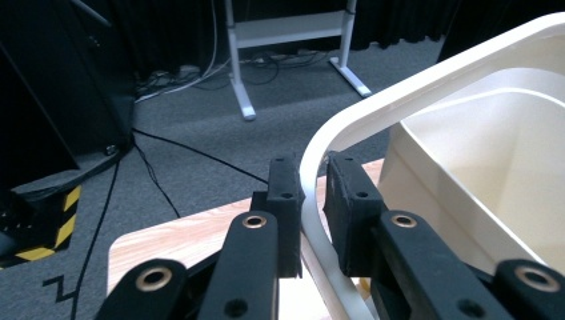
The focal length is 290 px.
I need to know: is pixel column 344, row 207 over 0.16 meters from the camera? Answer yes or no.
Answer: no
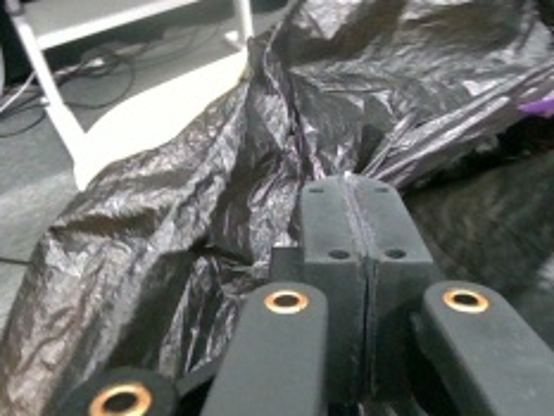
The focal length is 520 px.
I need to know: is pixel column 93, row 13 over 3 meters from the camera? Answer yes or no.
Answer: no
